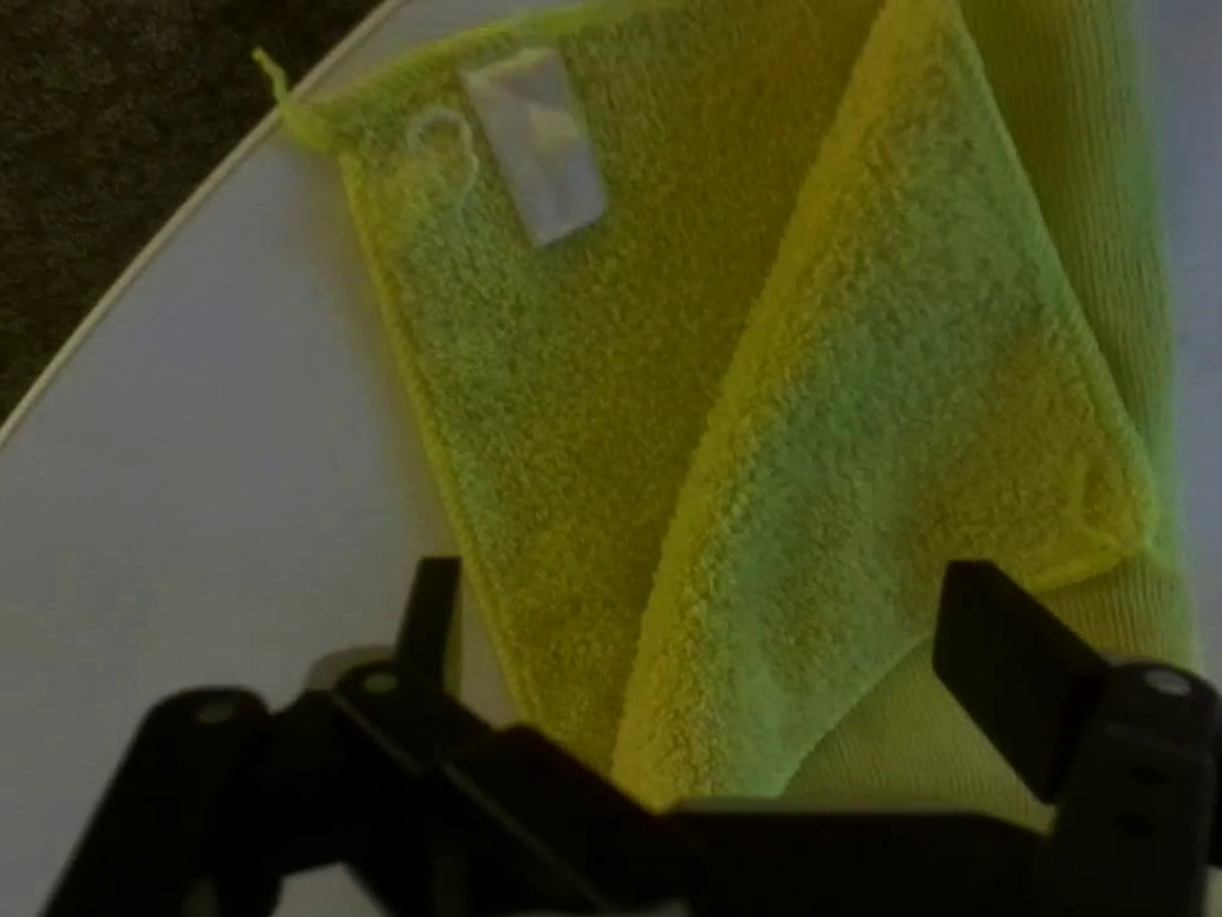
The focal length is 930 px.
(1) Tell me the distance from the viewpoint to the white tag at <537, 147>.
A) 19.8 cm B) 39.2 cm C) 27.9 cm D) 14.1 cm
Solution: A)
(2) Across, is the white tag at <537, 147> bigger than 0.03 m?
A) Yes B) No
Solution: B)
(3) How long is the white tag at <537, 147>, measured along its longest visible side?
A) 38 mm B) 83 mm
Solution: A)
